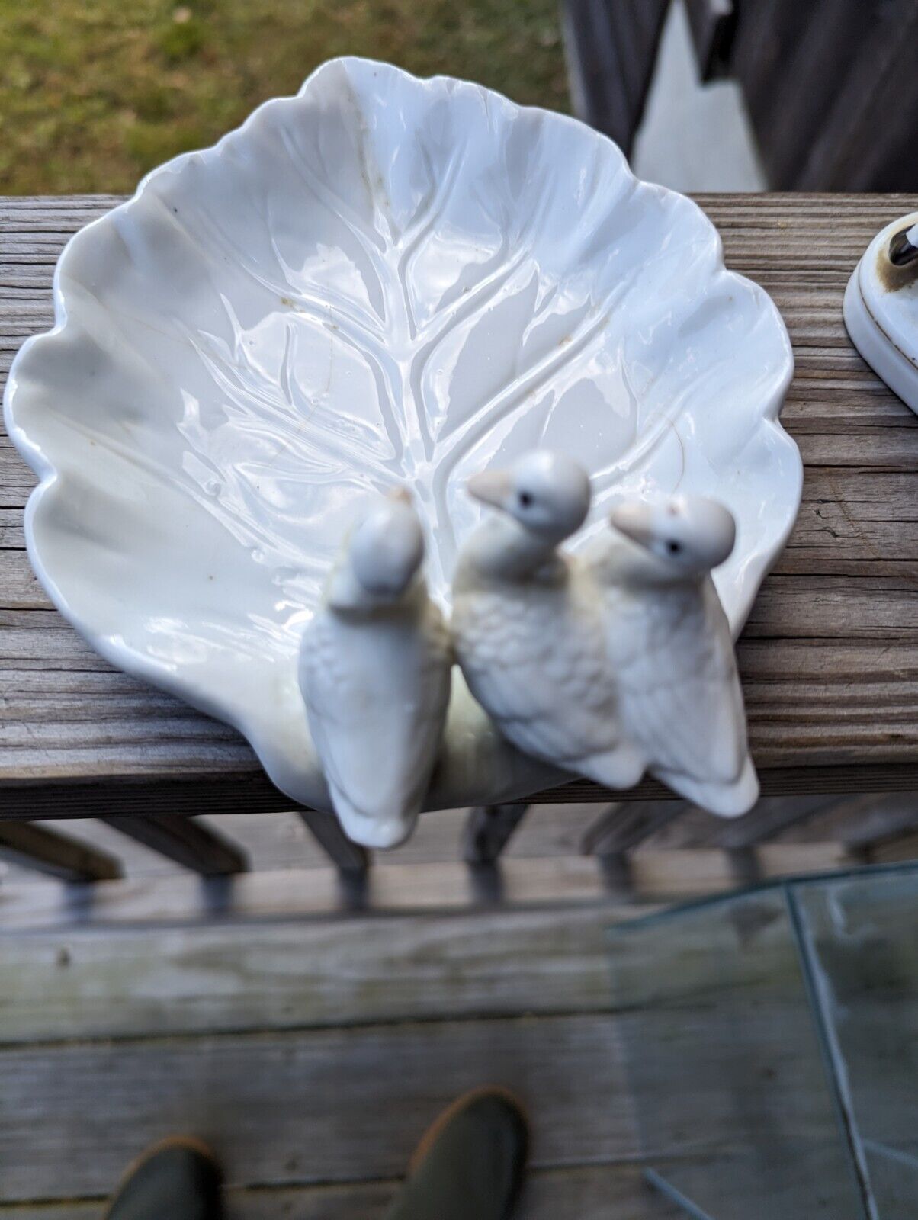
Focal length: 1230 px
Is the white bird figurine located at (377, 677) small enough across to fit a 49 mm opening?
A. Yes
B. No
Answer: A.
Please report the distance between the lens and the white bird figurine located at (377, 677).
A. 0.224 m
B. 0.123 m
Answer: A.
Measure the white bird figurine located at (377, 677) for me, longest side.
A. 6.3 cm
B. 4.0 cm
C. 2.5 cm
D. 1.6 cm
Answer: A.
